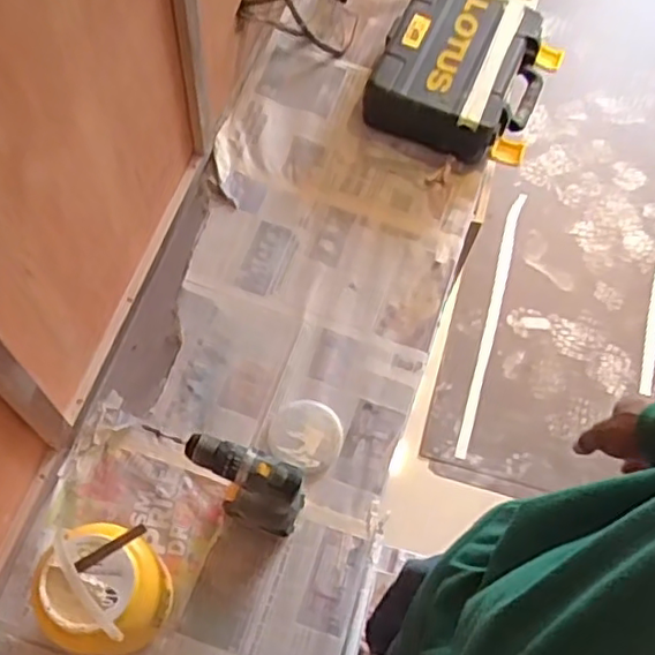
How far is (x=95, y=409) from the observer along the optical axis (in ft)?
3.756

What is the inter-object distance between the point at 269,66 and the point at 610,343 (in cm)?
119.6

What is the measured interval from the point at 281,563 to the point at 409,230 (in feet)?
2.077

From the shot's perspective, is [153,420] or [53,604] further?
[153,420]

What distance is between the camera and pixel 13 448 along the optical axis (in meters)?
0.969

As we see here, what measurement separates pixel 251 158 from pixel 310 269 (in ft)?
0.868

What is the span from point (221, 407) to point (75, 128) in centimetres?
48.2

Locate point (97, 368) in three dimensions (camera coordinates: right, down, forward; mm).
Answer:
(-378, 68, 1163)

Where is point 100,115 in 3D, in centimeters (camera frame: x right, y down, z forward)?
(-29.4, -27.0, 95.4)

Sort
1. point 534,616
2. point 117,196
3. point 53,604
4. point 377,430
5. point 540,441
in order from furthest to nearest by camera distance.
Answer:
1. point 540,441
2. point 377,430
3. point 117,196
4. point 53,604
5. point 534,616

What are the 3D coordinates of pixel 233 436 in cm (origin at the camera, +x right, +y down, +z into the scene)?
(-15.3, 17.8, 114.8)

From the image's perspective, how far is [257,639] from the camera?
1014 millimetres

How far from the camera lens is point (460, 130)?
52.19 inches

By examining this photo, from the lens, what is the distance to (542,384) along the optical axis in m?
2.003

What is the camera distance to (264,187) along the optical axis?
1375 millimetres

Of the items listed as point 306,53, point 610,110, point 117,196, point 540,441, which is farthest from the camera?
point 610,110

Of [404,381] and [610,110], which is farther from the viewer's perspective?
[610,110]

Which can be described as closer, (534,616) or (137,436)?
(534,616)

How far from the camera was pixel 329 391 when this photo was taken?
1.196 meters

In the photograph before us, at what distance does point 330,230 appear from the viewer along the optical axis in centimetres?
133.2

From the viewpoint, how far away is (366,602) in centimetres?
121.1

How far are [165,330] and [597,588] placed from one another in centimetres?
98.4

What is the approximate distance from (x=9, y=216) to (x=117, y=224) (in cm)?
28.8
